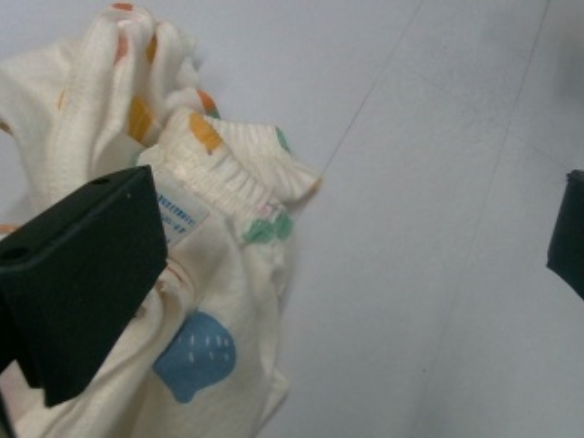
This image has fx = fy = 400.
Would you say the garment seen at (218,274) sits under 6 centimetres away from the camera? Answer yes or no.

no

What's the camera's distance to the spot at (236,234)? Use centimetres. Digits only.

13.9

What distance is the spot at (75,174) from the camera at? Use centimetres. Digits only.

12.2

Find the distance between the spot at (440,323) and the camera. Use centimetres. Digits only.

19.3

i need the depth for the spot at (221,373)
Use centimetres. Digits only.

13.0

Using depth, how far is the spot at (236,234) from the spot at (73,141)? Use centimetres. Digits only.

5.6

